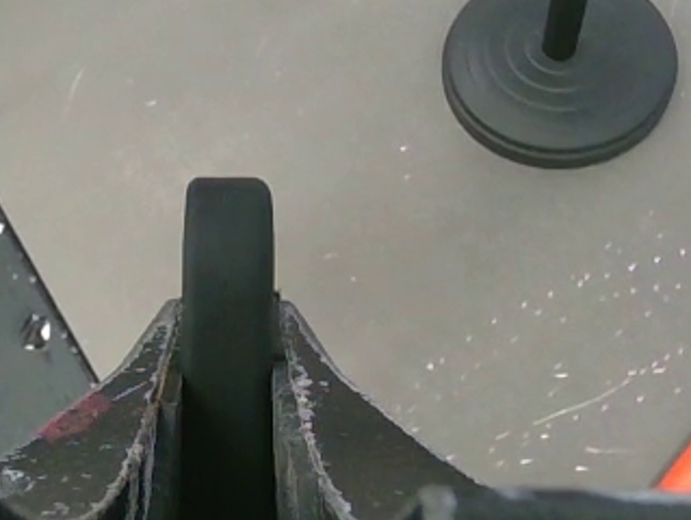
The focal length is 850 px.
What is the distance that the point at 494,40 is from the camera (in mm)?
431

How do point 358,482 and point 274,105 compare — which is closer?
point 358,482

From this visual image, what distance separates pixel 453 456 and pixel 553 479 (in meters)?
0.042

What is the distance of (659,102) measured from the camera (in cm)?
41.6

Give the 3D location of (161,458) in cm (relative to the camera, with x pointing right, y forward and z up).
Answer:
(-1.8, 8.2, -1.9)

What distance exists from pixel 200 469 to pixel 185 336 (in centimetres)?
1.7

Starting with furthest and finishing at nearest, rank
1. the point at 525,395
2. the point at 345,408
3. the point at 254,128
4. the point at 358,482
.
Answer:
the point at 254,128 → the point at 525,395 → the point at 345,408 → the point at 358,482

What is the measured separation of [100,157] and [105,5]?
0.102m

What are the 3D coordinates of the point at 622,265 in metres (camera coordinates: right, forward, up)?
(0.126, 0.404, -0.002)

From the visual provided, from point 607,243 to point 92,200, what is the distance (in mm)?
262

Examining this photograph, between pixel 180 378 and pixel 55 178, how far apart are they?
14.96 inches

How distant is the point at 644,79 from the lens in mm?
418

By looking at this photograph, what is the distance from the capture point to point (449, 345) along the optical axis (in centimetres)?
40.1

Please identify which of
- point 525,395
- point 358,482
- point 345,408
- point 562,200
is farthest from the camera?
point 562,200

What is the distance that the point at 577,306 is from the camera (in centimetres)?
40.1

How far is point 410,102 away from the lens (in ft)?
1.457

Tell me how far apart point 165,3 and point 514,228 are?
0.240 meters

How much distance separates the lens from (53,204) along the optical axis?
449mm

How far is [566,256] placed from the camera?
40.9 centimetres

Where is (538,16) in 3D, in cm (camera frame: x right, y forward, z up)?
(9.6, 42.9, 12.2)

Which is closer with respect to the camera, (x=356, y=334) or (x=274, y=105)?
(x=356, y=334)

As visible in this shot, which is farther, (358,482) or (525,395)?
(525,395)

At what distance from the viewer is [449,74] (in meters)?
0.434
